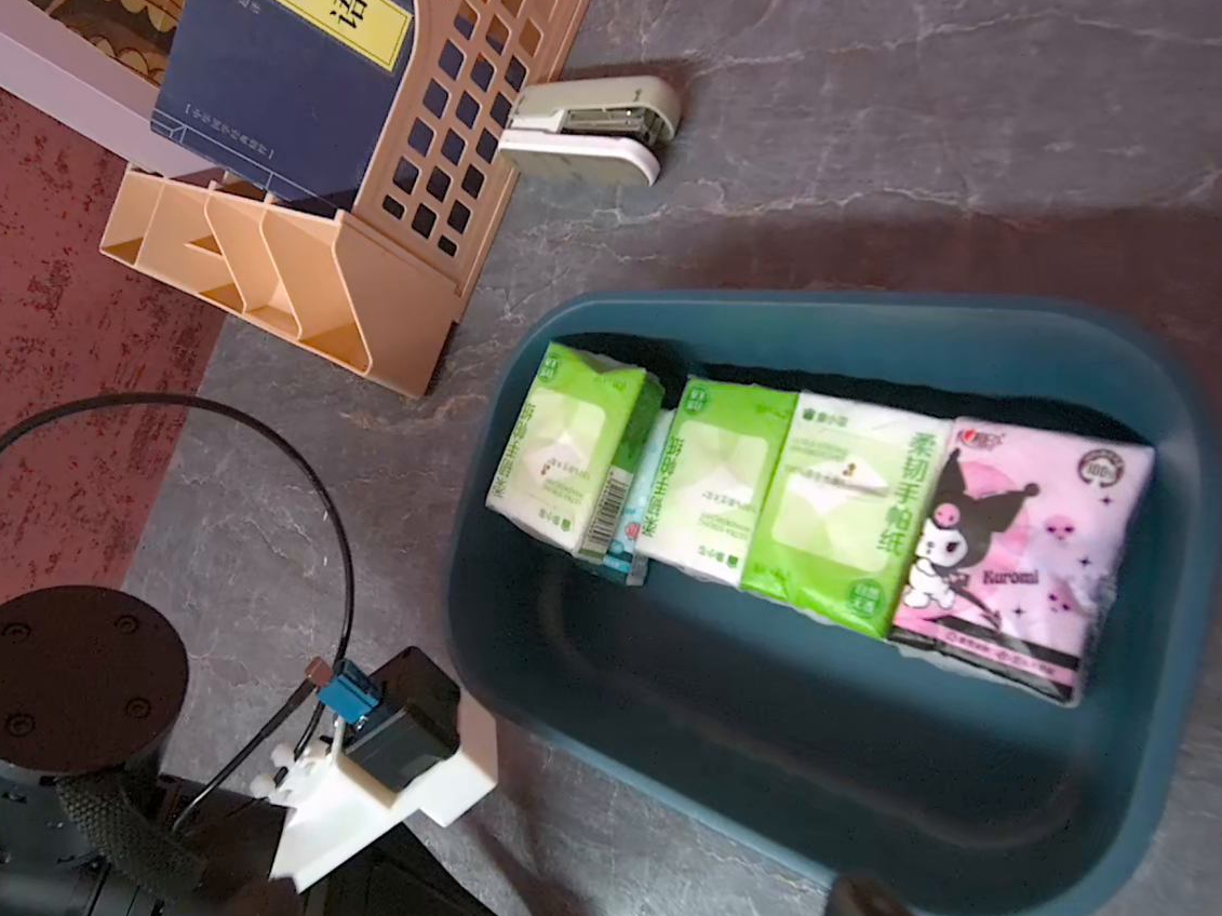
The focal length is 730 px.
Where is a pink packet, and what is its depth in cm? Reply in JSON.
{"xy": [1020, 543], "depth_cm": 21.9}
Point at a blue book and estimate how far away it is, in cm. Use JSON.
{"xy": [293, 40], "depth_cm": 39.9}
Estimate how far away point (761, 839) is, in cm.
21.6
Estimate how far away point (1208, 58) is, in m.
0.245
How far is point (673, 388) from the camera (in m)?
0.325
